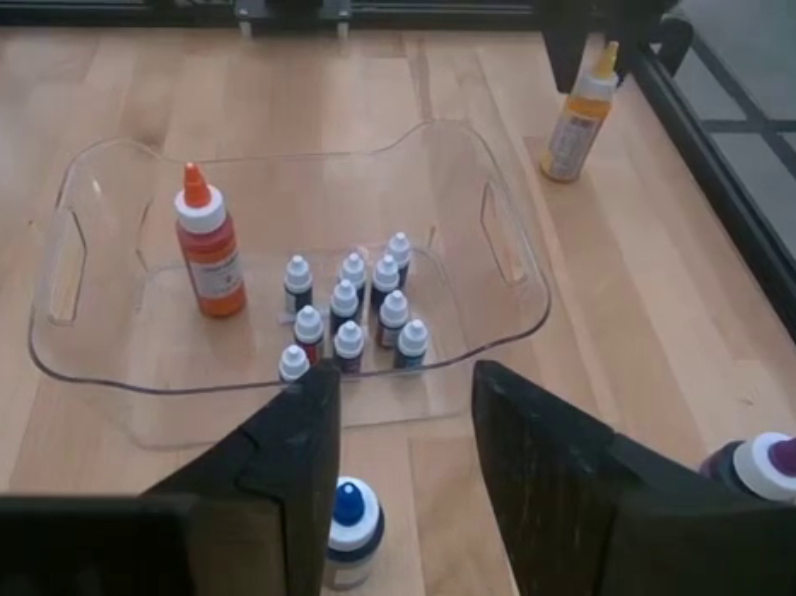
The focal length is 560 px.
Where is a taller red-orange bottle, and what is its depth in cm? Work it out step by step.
Location: (209, 243)
Endpoints: (180, 246), (234, 234)
Span in the image = √((234 − 180)² + (246 − 234)²) = 55 px
Physical span ≈ 3.2 cm
Depth = focal length × physical span ÷ span in the image = 560 × 3.2 ÷ 55 = 32.6 cm
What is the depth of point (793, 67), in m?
2.42
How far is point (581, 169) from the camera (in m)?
0.51
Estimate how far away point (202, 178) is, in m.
0.31
